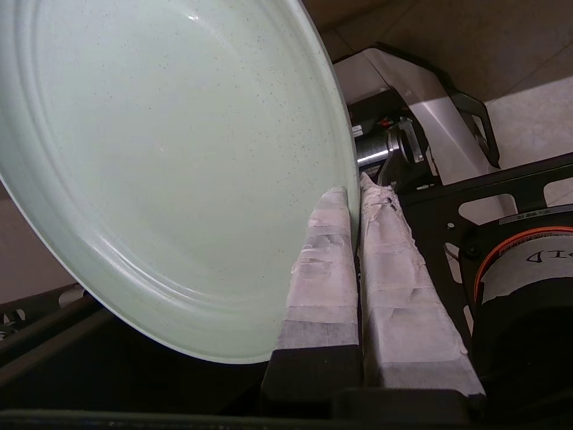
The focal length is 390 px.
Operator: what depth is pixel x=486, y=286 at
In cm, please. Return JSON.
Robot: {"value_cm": 21.7}
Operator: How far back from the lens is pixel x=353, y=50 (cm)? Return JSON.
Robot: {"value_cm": 99.9}
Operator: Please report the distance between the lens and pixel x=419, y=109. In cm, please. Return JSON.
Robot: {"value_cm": 82.1}
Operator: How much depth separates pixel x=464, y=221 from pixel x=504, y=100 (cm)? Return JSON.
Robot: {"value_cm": 66.0}
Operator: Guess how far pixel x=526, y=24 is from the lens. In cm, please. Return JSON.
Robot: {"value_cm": 82.9}
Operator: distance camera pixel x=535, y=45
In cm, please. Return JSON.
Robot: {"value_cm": 84.2}
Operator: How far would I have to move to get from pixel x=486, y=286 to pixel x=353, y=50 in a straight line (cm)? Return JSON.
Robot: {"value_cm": 91.5}
